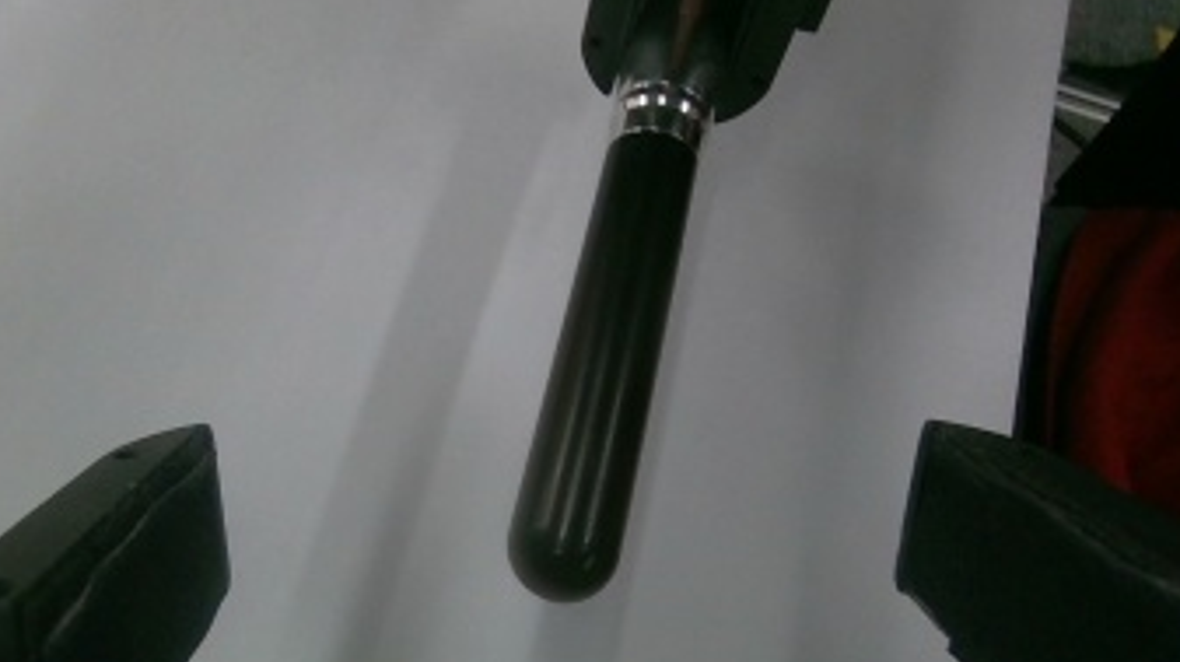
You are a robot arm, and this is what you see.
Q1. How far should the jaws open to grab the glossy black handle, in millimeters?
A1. 14

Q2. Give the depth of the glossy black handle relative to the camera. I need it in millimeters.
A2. 107

